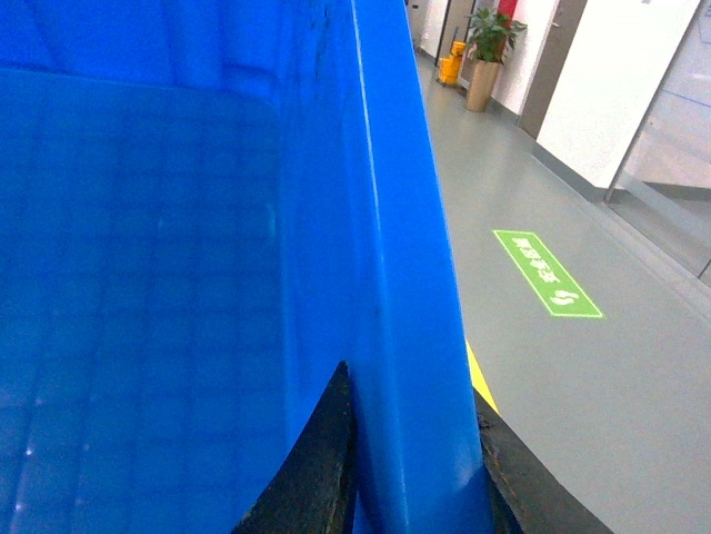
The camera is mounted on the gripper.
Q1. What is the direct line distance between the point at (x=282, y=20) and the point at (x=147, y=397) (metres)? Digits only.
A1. 0.208

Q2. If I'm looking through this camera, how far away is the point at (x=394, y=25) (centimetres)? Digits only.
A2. 11.0

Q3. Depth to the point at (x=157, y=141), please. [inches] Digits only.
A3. 10.1

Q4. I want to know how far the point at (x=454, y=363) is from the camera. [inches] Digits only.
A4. 3.0

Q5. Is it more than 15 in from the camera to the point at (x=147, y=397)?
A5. no

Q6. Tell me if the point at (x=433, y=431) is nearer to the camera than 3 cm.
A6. no

